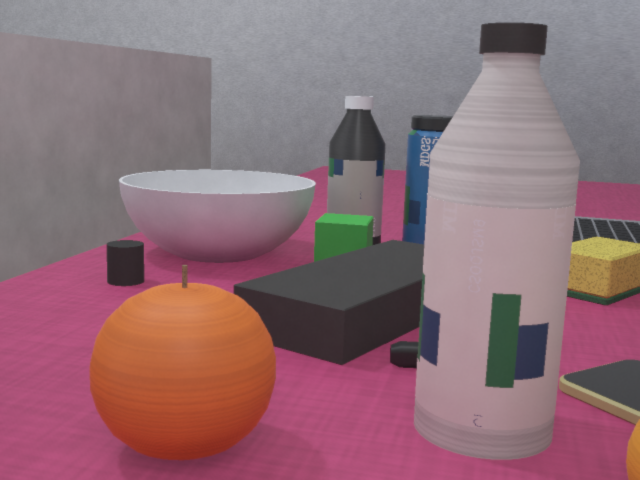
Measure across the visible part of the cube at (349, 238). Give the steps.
Physical size ≈ 5.3 cm
Edges: (315, 237), (372, 239)
Size in pixels = sqrt((372 - 315)^2 + (239 - 237)^2) = 57 px
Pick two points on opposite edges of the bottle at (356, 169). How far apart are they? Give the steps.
Physical size ≈ 5.8 cm
Edges: (328, 168), (383, 171)
Size in pixels = sqrt((383 - 328)^2 + (171 - 168)^2) = 55 px
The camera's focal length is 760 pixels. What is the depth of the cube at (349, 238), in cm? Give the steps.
Depth = focal length * physical size / size in pixels = 760 * 5.3 / 57 = 70.7 cm
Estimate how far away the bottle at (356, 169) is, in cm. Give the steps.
Depth = focal length * physical size / size in pixels = 760 * 5.8 / 55 = 80.1 cm
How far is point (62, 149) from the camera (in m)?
1.185
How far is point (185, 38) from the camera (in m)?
4.111
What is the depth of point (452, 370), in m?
0.356
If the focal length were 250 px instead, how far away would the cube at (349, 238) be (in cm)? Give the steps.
Depth = focal length * physical size / size in pixels = 250 * 5.3 / 57 = 23.2 cm
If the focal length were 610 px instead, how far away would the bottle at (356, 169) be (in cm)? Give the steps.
Depth = focal length * physical size / size in pixels = 610 * 5.8 / 55 = 64.3 cm
